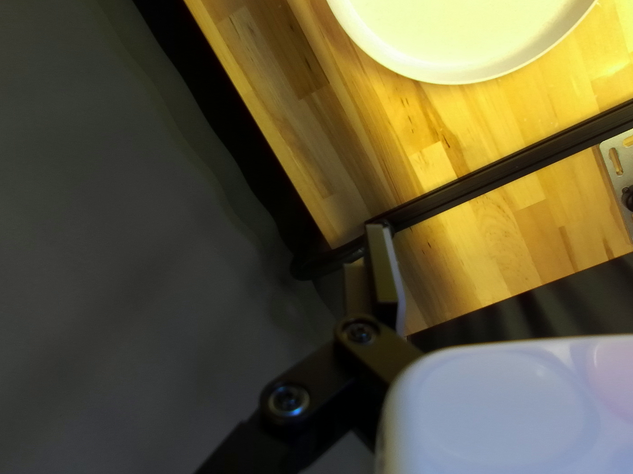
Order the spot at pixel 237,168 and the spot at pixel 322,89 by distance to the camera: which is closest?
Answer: spot at pixel 322,89
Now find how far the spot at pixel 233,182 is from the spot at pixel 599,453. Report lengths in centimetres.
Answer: 57
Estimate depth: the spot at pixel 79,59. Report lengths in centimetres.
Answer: 44
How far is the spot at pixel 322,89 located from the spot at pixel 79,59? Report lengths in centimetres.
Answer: 23
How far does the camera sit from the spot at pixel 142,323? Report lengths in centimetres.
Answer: 37
